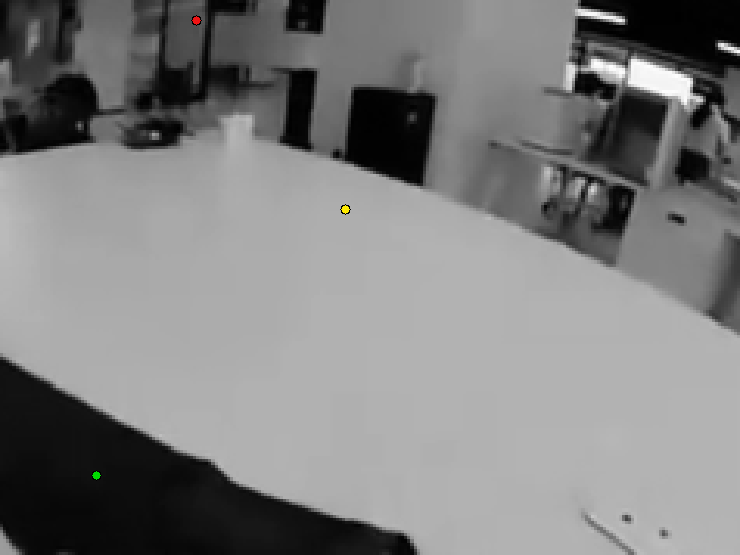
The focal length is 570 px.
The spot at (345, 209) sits 1.04 metres from the camera.
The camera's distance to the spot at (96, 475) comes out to 0.36 metres.
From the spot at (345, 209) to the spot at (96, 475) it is 0.75 metres.
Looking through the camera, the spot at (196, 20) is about 6.06 metres away.
